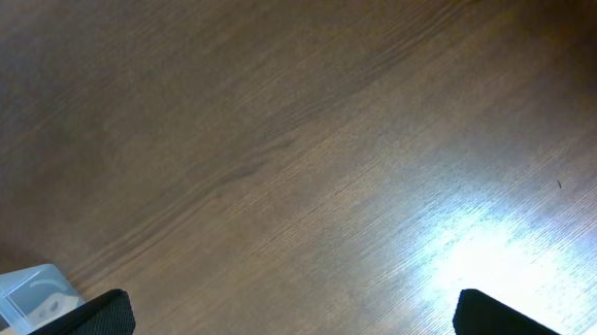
lateral correction for the container @ x=13, y=302: Left.
remaining stroke from the gripper tips to the container @ x=13, y=302: 138 mm.
